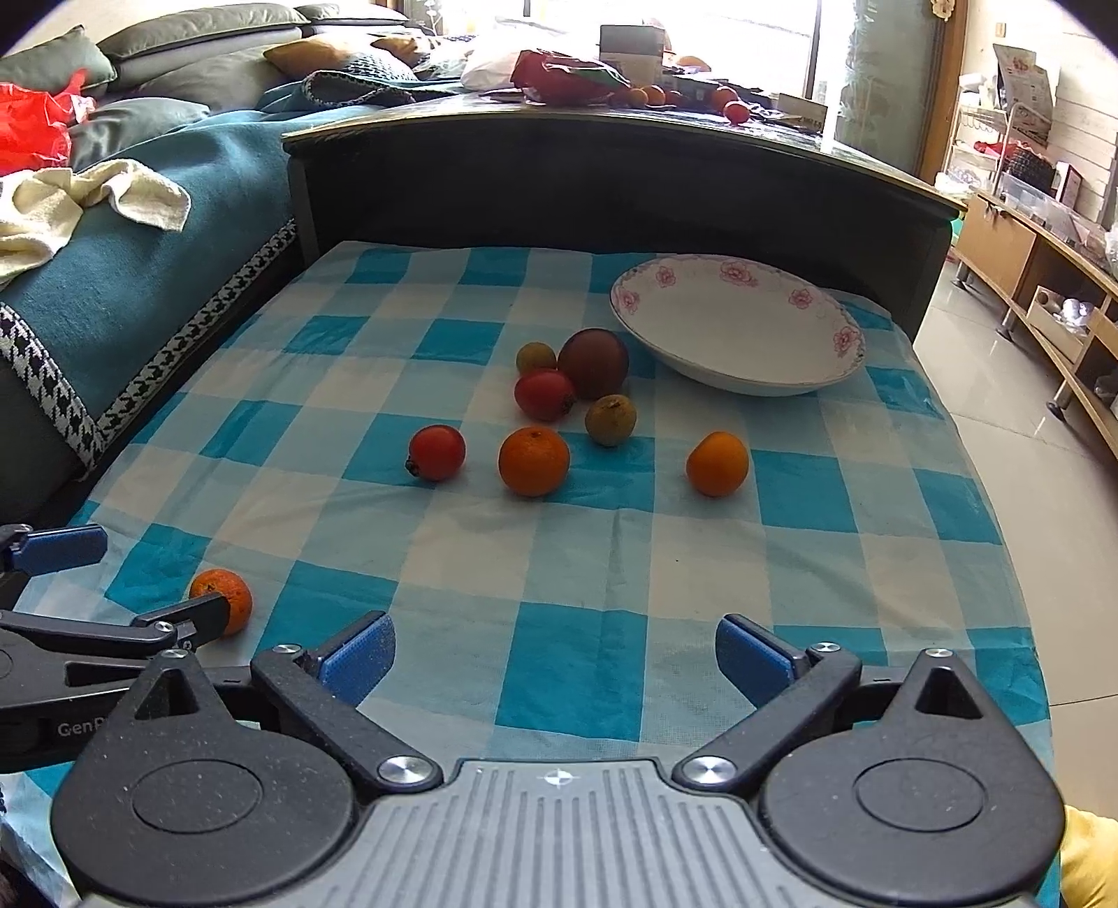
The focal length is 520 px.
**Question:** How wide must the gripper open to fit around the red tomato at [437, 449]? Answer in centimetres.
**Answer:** 2.8 centimeters

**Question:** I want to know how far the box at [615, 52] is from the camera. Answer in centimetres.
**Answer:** 51.0 centimeters

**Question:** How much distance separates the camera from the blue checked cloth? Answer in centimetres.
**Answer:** 20.5 centimeters

